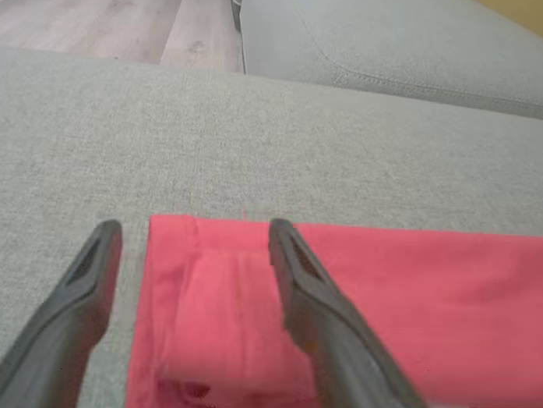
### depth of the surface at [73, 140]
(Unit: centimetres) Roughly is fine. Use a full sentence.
The surface at [73, 140] lies at roughly 19 cm from the camera.

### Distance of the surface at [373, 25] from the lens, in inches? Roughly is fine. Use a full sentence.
The surface at [373, 25] is at a depth of 24 in.

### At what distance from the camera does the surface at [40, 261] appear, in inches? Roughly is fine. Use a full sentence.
The surface at [40, 261] is at a depth of 5 in.

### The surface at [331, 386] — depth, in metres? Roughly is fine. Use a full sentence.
The z-distance from the camera to the surface at [331, 386] is 0.07 m.

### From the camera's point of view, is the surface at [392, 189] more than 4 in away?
yes

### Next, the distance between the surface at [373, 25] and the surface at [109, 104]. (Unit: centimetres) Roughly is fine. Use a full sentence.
distance from the surface at [373, 25] to the surface at [109, 104] is roughly 51 cm

